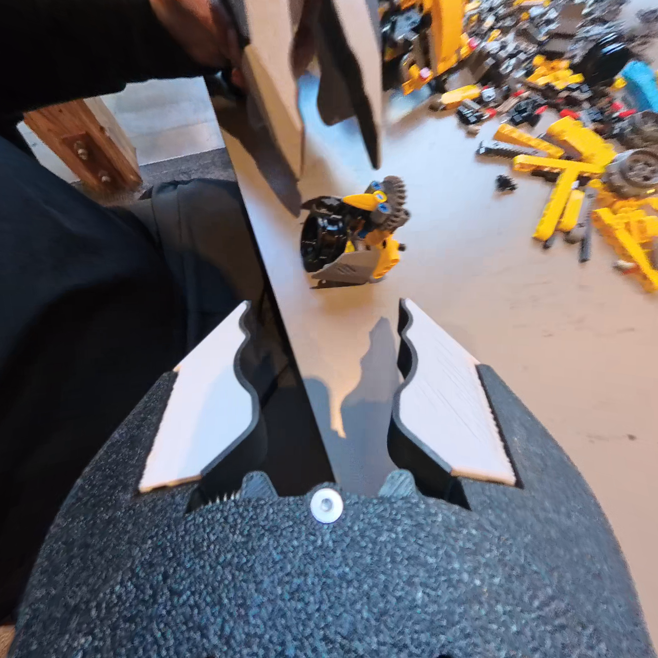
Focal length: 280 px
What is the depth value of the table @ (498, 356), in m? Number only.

0.177

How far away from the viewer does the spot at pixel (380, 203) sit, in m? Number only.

0.150

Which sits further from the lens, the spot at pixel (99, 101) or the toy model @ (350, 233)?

spot at pixel (99, 101)

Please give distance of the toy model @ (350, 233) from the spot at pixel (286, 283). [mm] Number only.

54

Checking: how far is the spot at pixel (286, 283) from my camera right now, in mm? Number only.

190

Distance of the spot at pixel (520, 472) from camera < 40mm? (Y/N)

N

